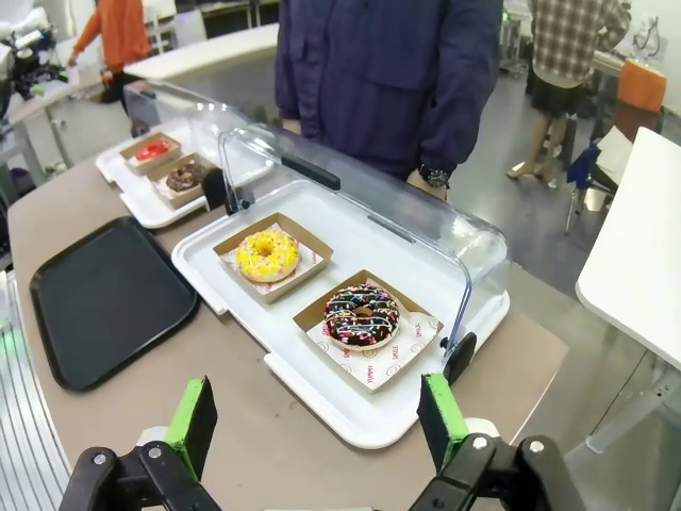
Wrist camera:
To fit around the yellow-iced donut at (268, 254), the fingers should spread 94 mm.
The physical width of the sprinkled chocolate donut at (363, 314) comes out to 88 mm.
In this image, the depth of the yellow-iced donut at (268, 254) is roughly 578 mm.
